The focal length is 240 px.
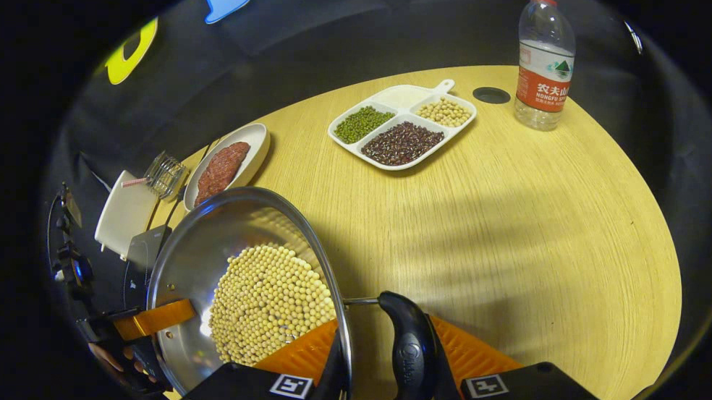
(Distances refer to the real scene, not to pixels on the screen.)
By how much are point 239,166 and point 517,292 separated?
1.424ft

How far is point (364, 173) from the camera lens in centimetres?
25.2

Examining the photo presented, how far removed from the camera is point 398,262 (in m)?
0.17

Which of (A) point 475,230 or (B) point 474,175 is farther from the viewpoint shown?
(B) point 474,175

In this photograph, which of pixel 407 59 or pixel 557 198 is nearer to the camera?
pixel 557 198

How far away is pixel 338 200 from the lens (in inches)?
9.56

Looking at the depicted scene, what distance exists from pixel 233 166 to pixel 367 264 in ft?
1.03

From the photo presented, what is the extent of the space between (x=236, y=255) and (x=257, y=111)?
420 mm

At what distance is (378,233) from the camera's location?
0.652ft

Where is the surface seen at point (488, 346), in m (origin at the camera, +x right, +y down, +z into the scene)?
(0.061, 0.079, 0.076)

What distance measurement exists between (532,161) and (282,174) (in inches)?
12.08

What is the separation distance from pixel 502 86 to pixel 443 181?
25.7 centimetres

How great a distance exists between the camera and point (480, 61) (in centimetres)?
34.3

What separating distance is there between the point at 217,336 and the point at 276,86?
51.9 cm

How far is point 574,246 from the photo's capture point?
0.12 metres

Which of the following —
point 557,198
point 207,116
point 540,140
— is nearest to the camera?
point 557,198

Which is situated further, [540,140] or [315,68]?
[315,68]

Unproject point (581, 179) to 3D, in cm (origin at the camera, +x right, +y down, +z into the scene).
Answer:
(21.7, -3.3, 14.7)

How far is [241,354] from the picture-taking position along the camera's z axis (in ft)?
0.53

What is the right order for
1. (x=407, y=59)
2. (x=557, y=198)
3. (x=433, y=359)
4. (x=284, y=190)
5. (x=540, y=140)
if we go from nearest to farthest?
1. (x=433, y=359)
2. (x=557, y=198)
3. (x=540, y=140)
4. (x=284, y=190)
5. (x=407, y=59)

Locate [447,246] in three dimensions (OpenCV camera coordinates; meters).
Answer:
(0.071, 0.040, 0.167)

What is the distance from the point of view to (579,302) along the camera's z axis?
9.3cm

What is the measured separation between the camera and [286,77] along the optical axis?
42.3cm
